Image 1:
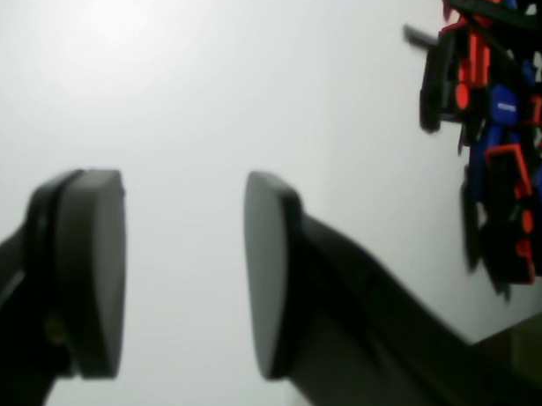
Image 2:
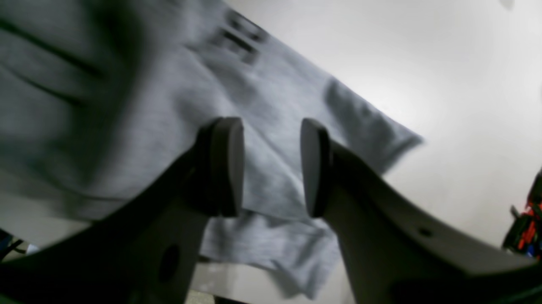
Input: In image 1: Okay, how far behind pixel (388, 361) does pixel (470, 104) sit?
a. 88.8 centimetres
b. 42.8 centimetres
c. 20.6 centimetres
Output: b
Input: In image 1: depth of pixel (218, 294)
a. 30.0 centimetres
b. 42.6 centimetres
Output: a
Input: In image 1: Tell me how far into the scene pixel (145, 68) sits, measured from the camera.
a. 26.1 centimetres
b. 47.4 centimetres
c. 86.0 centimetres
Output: a
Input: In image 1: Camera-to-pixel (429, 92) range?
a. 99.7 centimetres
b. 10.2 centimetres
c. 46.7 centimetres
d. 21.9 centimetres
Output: c
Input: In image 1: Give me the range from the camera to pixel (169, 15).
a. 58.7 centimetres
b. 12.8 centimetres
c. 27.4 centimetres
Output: c
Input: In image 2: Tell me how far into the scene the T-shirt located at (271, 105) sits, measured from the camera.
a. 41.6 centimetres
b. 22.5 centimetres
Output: b
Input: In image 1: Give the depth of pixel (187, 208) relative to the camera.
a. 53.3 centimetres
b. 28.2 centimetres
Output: b
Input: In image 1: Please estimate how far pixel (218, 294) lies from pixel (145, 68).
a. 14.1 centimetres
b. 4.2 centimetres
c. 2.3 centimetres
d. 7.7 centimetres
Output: a
